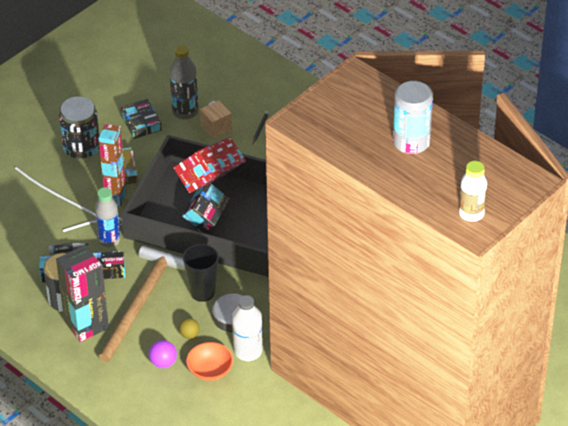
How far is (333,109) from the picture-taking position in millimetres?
3784

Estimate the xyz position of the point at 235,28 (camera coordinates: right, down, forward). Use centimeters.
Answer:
(-11.6, -44.2, 499.5)

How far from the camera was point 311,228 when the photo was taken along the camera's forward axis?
3.852m

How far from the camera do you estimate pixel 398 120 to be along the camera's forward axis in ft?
12.001

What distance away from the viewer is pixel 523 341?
3.874 metres

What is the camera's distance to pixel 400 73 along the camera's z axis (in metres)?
3.914

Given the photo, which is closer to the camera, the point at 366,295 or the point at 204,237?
the point at 366,295

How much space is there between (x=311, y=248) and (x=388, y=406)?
14.51 inches

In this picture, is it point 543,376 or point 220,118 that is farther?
point 220,118

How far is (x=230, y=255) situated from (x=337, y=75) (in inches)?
28.31

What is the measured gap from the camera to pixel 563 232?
12.335ft

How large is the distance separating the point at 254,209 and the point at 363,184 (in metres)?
0.951

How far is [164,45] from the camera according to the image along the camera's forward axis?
4956 millimetres

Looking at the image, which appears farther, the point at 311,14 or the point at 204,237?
the point at 311,14

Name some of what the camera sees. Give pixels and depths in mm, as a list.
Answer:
- ball [189, 328]: 4300 mm
- bottle [184, 84]: 4703 mm

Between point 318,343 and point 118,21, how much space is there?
4.170ft

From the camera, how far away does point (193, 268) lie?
14.422 feet

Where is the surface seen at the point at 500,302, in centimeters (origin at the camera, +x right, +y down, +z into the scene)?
(38.3, 15.8, 369.3)
